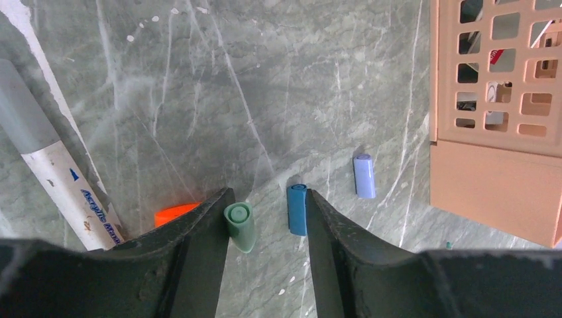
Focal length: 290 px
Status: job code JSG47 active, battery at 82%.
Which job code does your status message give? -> The job code is JSG47.
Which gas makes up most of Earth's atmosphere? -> Nitrogen
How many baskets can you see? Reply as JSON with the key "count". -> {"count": 1}
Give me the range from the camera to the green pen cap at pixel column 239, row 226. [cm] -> 12.6 centimetres.
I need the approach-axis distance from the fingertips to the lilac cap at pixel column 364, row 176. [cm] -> 3.6 centimetres.
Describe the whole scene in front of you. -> My dark gripper fingers reach over a scuffed grey surface, with a small green cap at the tip of one of them. A white marker with a grey cap lies on the left, and small orange, blue and lilac pieces are scattered nearby. A peach-coloured basket with holes in its side stands at the upper right.
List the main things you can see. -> Marker, small coloured caps, perforated basket, gripper fingers
